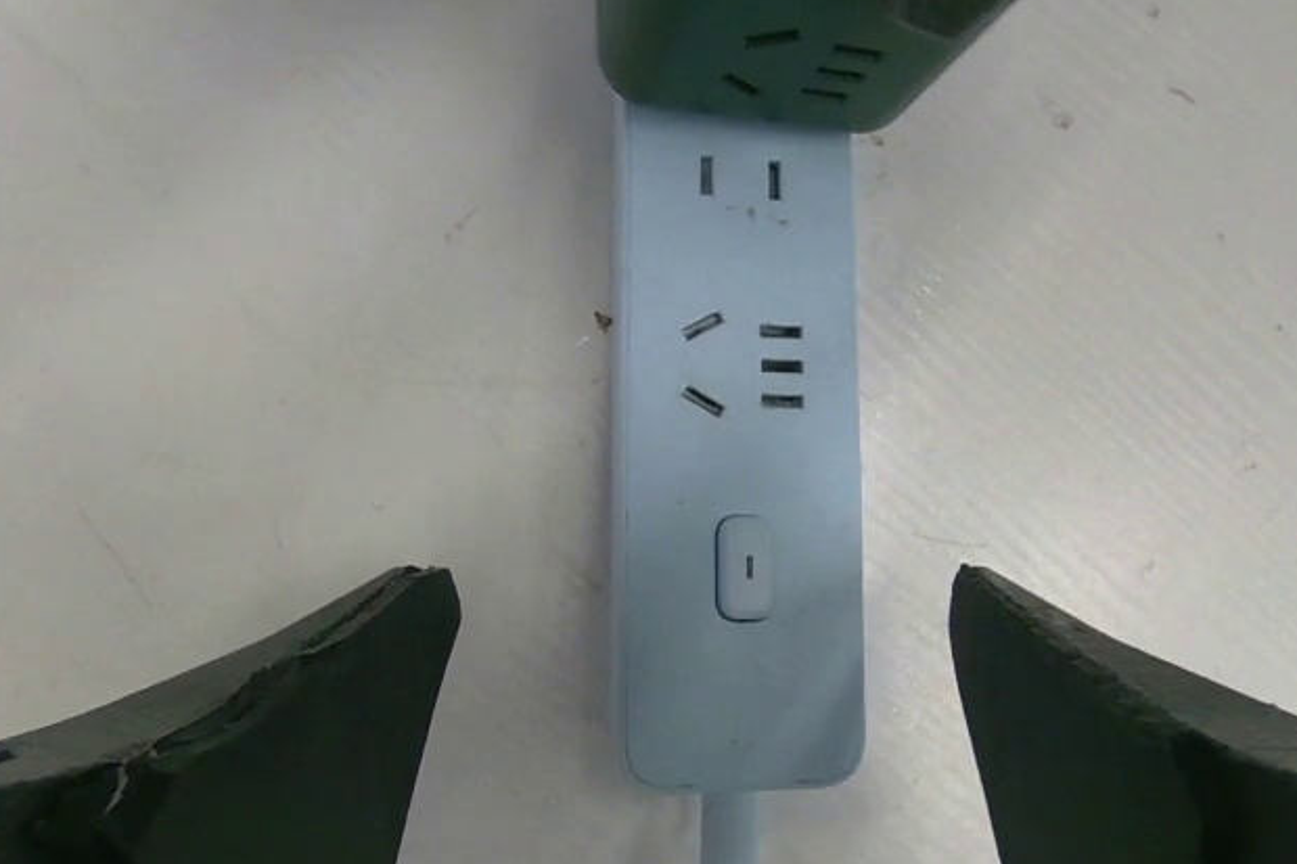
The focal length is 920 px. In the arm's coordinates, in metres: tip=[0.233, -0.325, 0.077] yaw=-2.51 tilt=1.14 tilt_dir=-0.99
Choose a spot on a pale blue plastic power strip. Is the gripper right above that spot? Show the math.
Pale blue plastic power strip: pixel (741, 490)
Where the gripper would land: (705, 579)
Offset right in the picture ≈ 0.006 m
Offset up in the picture ≈ 0.017 m
Picture right, in the arm's axes = (cos(yaw), sin(yaw)) = (cos(-2.51), sin(-2.51)) = (-0.807, -0.590)
Picture up, in the arm's axes = (-sin(yaw), cos(yaw)) = (0.590, -0.807)
Move = offset right × picture right + offset up × picture up = 0.006 × (-0.807, -0.590) + 0.017 × (0.590, -0.807) = (0.005, -0.017) m
New position = tip + move = (0.233, -0.325) + (0.005, -0.017) = (0.238, -0.342) m
Length of the move = √(0.005² + (-0.017)²) = 0.018 m
Lined up (within 0.02 m)? 0.018 < 0.02, so yes
